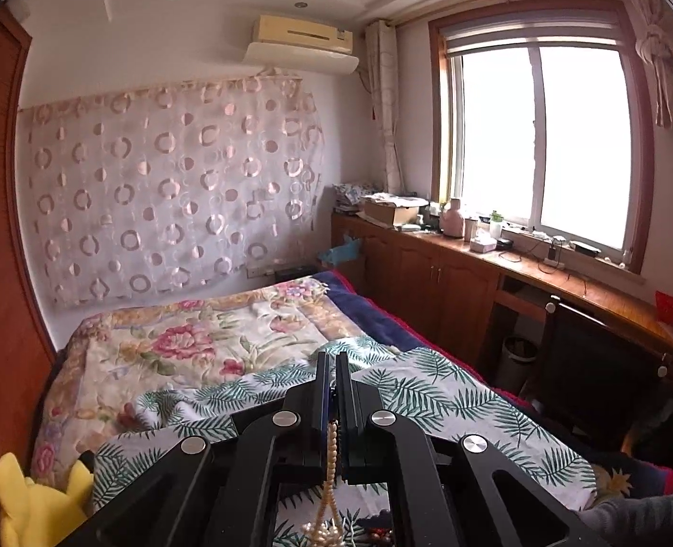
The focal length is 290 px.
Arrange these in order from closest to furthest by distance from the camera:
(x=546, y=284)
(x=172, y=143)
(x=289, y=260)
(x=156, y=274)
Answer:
(x=546, y=284), (x=172, y=143), (x=156, y=274), (x=289, y=260)

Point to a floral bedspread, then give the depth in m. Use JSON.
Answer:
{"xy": [200, 345], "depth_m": 1.040}

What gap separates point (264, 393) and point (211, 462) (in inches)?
32.15

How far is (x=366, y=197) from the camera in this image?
2.021m

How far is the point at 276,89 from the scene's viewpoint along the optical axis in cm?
183.4

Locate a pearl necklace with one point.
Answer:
(330, 531)

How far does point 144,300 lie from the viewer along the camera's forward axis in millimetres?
1788

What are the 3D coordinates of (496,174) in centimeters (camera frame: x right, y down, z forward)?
(105.6, -66.2, 165.3)

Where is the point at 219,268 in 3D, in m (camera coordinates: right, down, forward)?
(-0.865, -0.045, 2.055)

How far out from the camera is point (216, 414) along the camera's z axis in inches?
27.53

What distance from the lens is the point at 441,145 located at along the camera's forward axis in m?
1.839

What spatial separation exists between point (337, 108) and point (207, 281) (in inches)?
67.37

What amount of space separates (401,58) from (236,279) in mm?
2220

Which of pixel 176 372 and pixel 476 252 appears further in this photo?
pixel 476 252

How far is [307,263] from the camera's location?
2.386 m

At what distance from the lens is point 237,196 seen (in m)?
1.967

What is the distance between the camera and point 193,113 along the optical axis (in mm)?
1597

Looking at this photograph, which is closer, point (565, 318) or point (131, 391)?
point (565, 318)

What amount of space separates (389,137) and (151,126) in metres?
1.721
